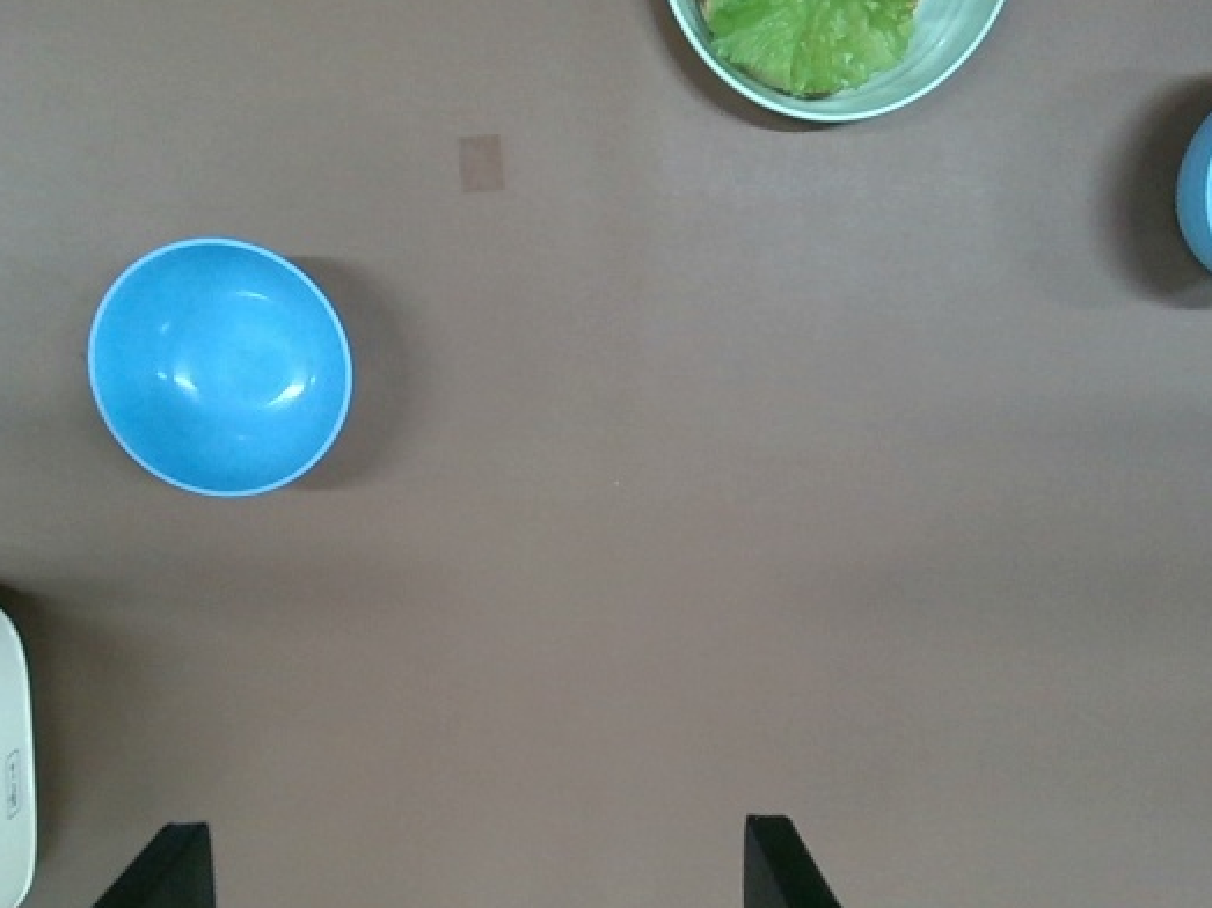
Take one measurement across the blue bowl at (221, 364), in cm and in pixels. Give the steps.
Actual size: about 13.6 cm
Opposite edges: (220, 239), (220, 494)
Size in the image = 494 - 239 = 255 px
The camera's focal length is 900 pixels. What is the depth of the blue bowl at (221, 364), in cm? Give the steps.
Distance from the camera = focal length * actual size / size in the image = 900 * 13.6 / 255 = 48.0 cm
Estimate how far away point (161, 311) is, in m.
0.492
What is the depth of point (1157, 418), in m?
0.567
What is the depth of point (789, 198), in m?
0.523
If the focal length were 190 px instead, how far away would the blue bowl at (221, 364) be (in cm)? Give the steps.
Distance from the camera = focal length * actual size / size in the image = 190 * 13.6 / 255 = 10.1 cm
